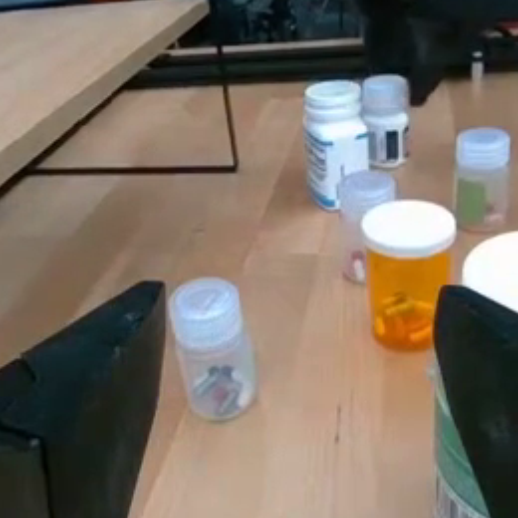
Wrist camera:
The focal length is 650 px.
How far back from the lens is the white bottle at x=333, y=104?
A: 45.3 cm
B: 12.0 cm
C: 29.1 cm
D: 18.7 cm
A
Do you know how wide the white bottle at x=333, y=104 is?
A: 3.1 cm
B: 4.4 cm
B
Guess the length of the white bottle at x=333, y=104.
A: 18.8 cm
B: 9.3 cm
B
